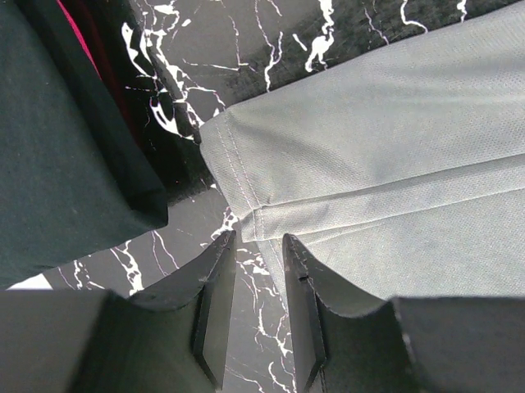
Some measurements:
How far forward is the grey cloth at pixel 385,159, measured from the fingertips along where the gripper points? 2.5 in
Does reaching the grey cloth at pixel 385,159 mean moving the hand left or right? right
